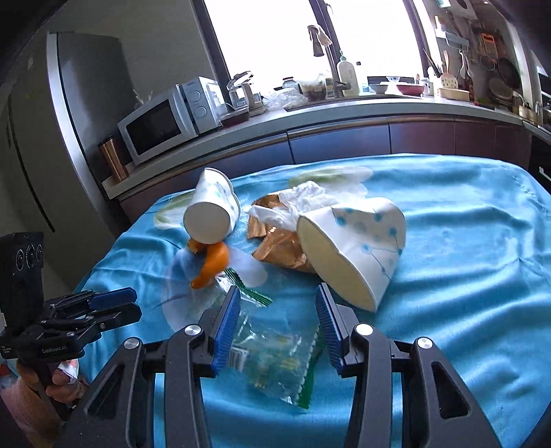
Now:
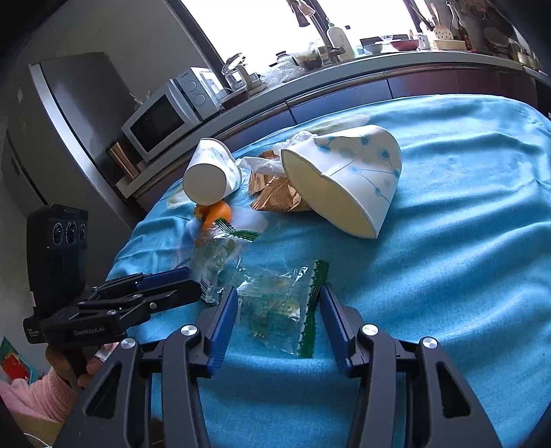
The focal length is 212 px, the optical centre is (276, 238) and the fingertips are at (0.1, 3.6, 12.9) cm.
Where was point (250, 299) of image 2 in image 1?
[254, 353]
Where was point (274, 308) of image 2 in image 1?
[276, 362]
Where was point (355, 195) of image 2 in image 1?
[365, 277]
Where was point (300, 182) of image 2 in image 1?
[311, 250]
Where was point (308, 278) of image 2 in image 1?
[310, 340]
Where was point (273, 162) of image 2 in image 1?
[283, 217]
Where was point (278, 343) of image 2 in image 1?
[279, 393]
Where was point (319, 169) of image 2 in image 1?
[336, 246]
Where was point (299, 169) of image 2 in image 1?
[315, 239]
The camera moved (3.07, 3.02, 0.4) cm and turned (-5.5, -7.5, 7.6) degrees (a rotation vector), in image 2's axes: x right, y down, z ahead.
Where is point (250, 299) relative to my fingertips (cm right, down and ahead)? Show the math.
Match in image 1: (254, 353)
Lens distortion: significant, but it mostly cancels in the depth
Without the rotation = (254, 353) rotated by (5.5, 7.5, -7.6) degrees = (296, 328)
Disparity in x = 296 − 250 = 46 px
Pixels from centre = 296 − 276 = 20 px
Depth = (focal length × move right − pixels from centre × move ahead) / disparity = (212 × 3.07 − 20 × 0.4) / 46 = (650.84 − 8) / 46 = 642.84 / 46 = 14.0 cm
Right of the camera ≈ -1.8 cm
Down from the camera ≈ 4.2 cm
From the fingertips = (right, down, depth) − fingertips = (-1.8, 4.2, 14.0) − (0.1, 3.6, 12.9) = (-1.9, 0.6, 1.1) cm
Between the fingers? maybe
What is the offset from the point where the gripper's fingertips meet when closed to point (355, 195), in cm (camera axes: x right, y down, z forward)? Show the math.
Match in image 1: (365, 277)
Lens distortion: too large to triangulate
Depth by eye ≈ 12.0 cm
Right of the camera ≈ 4.8 cm
Down from the camera ≈ -2.6 cm
From the fingertips = (right, down, depth) − fingertips = (4.8, -2.6, 12.0) − (0.1, 3.6, 12.9) = (4.7, -6.2, -0.9) cm
Between the fingers? no
